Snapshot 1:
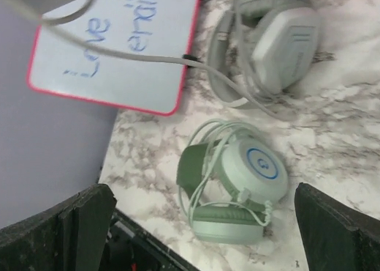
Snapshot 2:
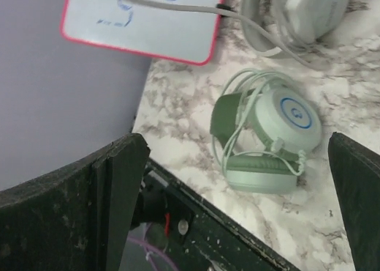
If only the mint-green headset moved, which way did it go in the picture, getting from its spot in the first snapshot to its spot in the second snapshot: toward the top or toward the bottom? toward the top
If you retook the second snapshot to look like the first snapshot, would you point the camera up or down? up
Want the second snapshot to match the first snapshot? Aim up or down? up
